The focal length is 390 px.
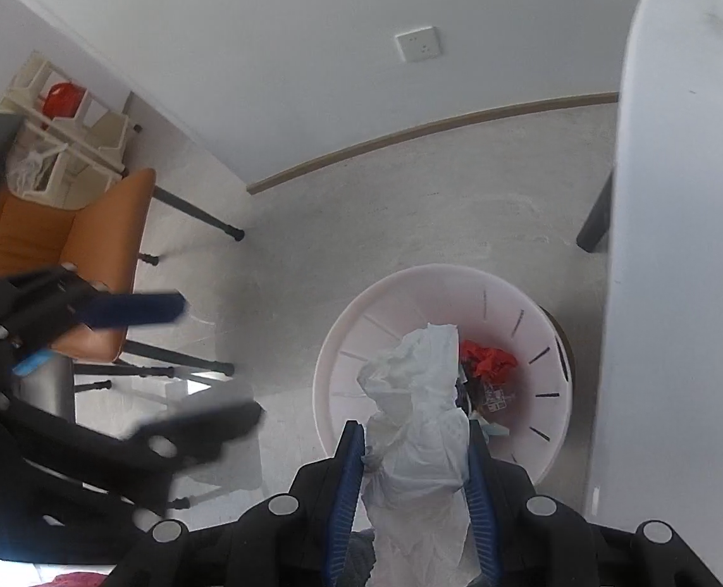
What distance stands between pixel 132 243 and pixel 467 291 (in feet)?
2.30

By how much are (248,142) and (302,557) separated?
1070mm

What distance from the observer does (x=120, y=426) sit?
120.0cm

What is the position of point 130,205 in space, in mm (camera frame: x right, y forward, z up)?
(-515, 745, 204)

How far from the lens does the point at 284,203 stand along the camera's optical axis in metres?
1.14

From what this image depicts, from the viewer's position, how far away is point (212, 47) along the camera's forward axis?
2.165 ft

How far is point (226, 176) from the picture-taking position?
1.27 metres

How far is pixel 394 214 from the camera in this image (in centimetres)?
101.0

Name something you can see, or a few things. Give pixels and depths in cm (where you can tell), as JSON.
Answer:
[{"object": "white rack", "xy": [64, 128]}, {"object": "tissue", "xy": [412, 375]}, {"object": "bin", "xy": [539, 324], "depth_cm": 34.5}]

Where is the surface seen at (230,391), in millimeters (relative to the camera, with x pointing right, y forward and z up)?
(-381, 1053, -269)

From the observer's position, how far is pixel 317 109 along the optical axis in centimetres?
90.9

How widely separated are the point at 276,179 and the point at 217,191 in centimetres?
26.4

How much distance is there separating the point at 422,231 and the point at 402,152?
0.26 metres

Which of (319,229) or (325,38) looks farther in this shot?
(319,229)

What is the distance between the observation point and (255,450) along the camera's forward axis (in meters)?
0.98

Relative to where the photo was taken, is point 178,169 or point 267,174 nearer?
point 267,174

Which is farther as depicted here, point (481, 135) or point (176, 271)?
point (176, 271)

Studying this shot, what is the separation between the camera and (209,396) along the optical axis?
3.528 feet
